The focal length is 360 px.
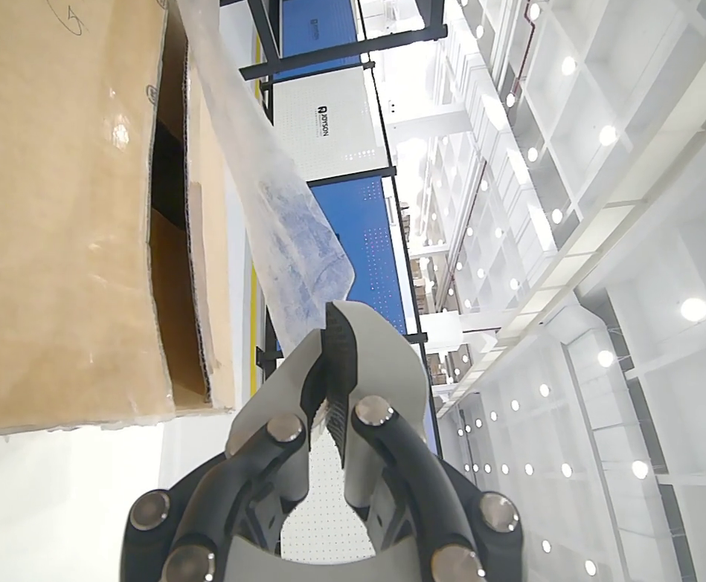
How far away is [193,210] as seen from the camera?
0.18m

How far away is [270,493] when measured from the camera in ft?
0.24

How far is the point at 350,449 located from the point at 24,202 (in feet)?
0.40

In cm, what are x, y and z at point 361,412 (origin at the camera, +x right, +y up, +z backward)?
(0.1, -3.0, -8.4)

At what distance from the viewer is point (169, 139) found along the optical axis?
0.20 m

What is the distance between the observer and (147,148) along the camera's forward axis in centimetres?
16.3

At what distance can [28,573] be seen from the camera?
0.22 metres

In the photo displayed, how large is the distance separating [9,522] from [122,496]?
11.2 centimetres

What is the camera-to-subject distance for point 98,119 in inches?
5.47

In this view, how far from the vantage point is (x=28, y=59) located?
113 millimetres

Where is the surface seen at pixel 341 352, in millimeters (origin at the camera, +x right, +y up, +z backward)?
(-4, -20, -106)

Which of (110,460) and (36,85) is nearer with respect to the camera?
(36,85)

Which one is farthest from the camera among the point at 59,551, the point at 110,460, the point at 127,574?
the point at 110,460

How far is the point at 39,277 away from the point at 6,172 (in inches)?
1.30

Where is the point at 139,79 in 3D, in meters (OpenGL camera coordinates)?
(-0.101, 0.098, -0.165)

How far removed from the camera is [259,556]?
57 millimetres

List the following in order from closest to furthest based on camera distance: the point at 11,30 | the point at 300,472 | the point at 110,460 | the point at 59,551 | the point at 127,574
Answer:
the point at 127,574 < the point at 300,472 < the point at 11,30 < the point at 59,551 < the point at 110,460

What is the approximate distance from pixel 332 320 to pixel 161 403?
0.08 meters

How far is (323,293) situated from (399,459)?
76 millimetres

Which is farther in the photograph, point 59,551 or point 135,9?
point 59,551

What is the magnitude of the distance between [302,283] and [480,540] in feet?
0.33

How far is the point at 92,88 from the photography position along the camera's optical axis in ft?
0.45

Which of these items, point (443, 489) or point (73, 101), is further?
point (73, 101)
